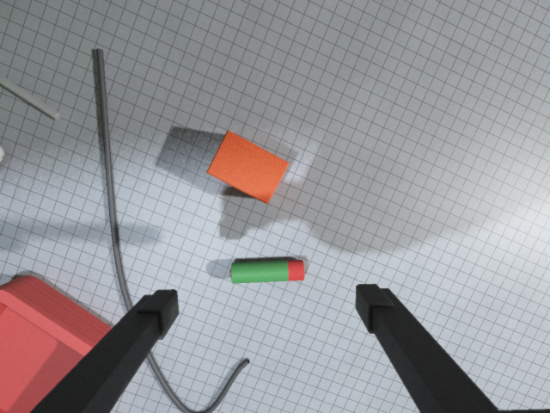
Input: Is the block at (247, 167) less than 10 cm from the camera?
Output: no
Input: Q: distance between the tray at (36, 348) and the battery at (267, 271)? Round it.
Output: 17 cm
Input: Range to the point at (37, 397)? Round it.
Output: 21 cm
Input: What's the z-distance of the tray at (36, 348) from the camera? Round it.
Output: 21 cm
Input: If I'm looking through this camera, how far away is the battery at (267, 271)? Round it.
Output: 20 cm
Input: Depth reading at the point at (339, 288)? Round it.
Output: 22 cm
Input: Tell me how far into the scene the point at (325, 239) sits, measured from the camera. Round it.
Output: 21 cm
Input: Quick sanity check: the point at (251, 7) more than 42 cm out from the camera?
Output: no
